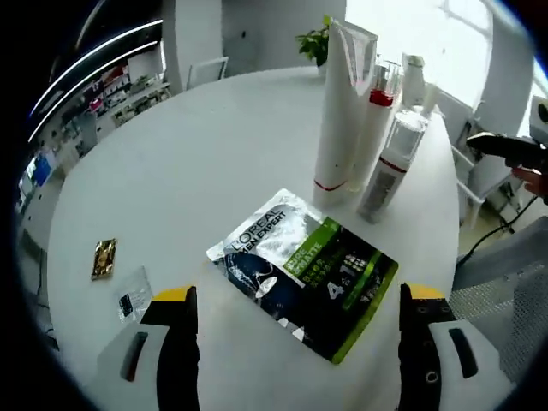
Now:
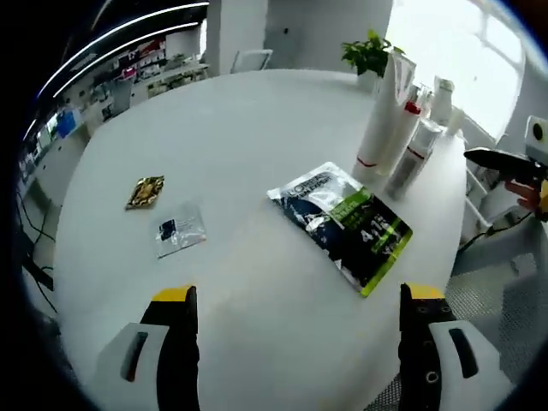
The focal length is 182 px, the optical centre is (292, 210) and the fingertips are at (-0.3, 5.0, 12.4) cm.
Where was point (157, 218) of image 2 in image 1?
[116, 290]
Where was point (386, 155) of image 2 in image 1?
[353, 168]
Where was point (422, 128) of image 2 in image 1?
[400, 128]
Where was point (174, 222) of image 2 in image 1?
[129, 297]
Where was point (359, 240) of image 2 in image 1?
[325, 298]
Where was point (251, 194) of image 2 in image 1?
[196, 251]
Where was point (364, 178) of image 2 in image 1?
[328, 203]
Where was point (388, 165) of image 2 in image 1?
[359, 178]
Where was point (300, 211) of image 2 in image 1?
[248, 272]
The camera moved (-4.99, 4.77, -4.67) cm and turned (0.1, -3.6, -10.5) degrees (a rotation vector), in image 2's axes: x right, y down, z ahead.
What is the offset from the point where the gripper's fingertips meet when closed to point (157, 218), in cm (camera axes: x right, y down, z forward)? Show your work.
In image 1: (116, 290)
Lens distortion: too large to triangulate
Estimated depth ≈ 18.0 cm
Right of the camera ≈ -16.8 cm
Down from the camera ≈ 1.1 cm
From the fingertips = (right, down, depth) - fingertips = (-16.8, 1.1, 18.0) - (-0.3, 5.0, 12.4) = (-16.5, -3.9, 5.6) cm
Would the fingertips close on that exact spot? no
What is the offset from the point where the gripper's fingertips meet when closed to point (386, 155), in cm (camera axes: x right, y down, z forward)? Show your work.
In image 1: (353, 168)
Lens distortion: too large to triangulate
Estimated depth ≈ 23.3 cm
Right of the camera ≈ 13.9 cm
Down from the camera ≈ -8.1 cm
From the fingertips = (right, down, depth) - fingertips = (13.9, -8.1, 23.3) - (-0.3, 5.0, 12.4) = (14.2, -13.1, 10.9) cm
Would the fingertips close on that exact spot? no
